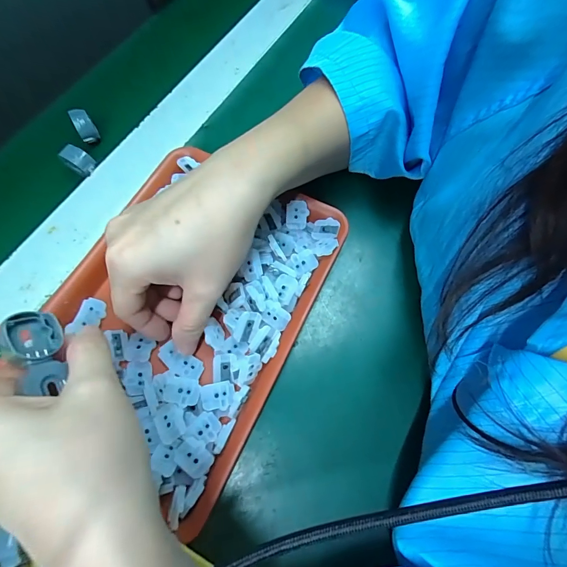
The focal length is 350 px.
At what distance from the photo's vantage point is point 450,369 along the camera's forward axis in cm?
20.5

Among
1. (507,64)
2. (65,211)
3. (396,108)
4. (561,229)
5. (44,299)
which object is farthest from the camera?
(65,211)

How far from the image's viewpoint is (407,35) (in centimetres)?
22.4

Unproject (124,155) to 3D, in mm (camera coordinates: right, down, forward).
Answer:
(-141, -114, 311)

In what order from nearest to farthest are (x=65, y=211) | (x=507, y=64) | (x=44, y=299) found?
(x=507, y=64)
(x=44, y=299)
(x=65, y=211)

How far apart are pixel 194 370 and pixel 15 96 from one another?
95.5 centimetres

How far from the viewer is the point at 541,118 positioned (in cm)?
15.7

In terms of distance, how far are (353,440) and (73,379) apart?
0.177 m

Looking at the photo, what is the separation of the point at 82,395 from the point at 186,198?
10.6cm

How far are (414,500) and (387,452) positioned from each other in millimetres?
57

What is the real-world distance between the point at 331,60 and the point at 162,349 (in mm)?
228

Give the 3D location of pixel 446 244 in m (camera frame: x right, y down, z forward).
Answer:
(0.099, -0.024, 0.213)

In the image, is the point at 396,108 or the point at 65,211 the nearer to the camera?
the point at 396,108

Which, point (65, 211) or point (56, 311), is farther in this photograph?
point (65, 211)

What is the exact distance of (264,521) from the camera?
0.698 ft

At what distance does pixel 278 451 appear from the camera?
0.240 m

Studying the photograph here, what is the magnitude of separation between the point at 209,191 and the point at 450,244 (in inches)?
5.62

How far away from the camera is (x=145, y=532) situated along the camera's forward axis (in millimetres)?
126

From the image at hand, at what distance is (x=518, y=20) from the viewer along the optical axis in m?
0.185

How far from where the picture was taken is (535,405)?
0.145m

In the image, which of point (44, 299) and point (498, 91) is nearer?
point (498, 91)

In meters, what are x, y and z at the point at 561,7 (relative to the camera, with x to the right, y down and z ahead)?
(0.136, -0.135, 0.171)

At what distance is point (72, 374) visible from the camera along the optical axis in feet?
0.519
